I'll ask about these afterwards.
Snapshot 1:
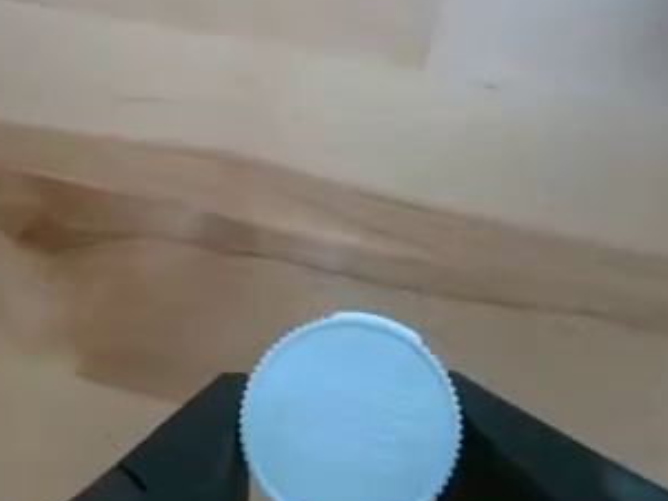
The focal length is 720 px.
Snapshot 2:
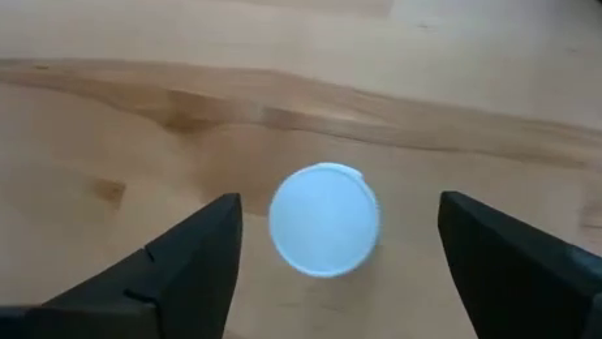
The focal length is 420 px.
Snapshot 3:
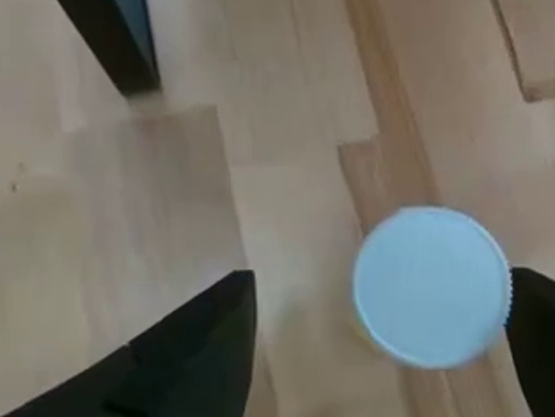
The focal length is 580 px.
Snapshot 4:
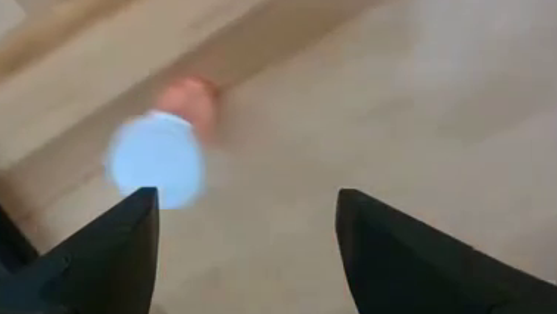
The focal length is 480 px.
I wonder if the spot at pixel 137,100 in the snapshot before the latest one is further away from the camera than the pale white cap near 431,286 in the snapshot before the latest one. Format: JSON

{"value": true}

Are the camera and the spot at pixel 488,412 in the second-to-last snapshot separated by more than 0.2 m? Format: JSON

{"value": false}

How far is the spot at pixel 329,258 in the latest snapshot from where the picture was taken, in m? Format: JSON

{"value_m": 0.216}

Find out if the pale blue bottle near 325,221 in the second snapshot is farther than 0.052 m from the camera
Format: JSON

{"value": true}

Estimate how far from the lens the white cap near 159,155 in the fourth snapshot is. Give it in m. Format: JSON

{"value_m": 0.129}

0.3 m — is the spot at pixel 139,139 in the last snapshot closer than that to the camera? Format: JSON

{"value": true}

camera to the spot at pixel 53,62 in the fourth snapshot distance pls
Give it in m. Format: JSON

{"value_m": 0.178}

